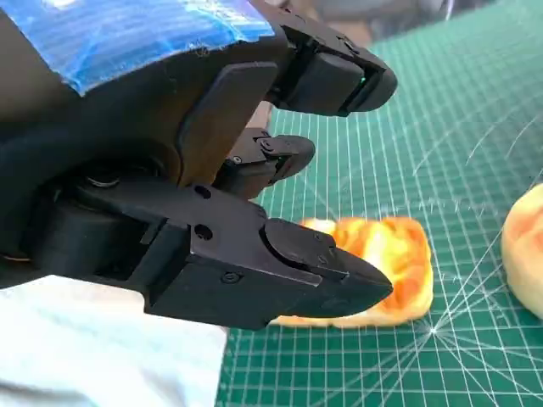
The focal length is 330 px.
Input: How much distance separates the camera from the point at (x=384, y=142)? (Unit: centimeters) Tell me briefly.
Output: Looks like 28.4 cm.
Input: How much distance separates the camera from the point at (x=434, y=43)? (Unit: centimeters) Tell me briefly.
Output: Looks like 34.6 cm.
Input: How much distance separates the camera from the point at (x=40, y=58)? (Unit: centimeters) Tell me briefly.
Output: Looks like 4.9 cm.
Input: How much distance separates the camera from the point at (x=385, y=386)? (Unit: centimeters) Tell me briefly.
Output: Looks like 16.9 cm.
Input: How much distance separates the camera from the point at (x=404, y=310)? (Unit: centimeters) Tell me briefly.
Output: Looks like 16.3 cm.
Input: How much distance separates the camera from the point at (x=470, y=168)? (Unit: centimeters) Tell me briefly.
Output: Looks like 23.1 cm.
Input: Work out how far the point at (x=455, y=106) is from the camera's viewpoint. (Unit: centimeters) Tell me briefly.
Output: About 27.7 cm from the camera.
